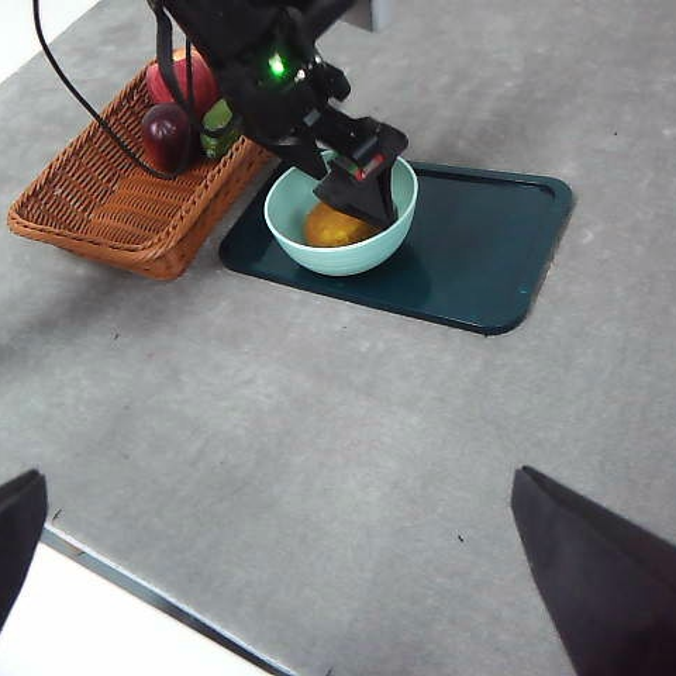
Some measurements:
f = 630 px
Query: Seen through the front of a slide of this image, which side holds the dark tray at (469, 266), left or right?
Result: Right
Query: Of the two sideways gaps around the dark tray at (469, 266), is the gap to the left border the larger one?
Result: Yes
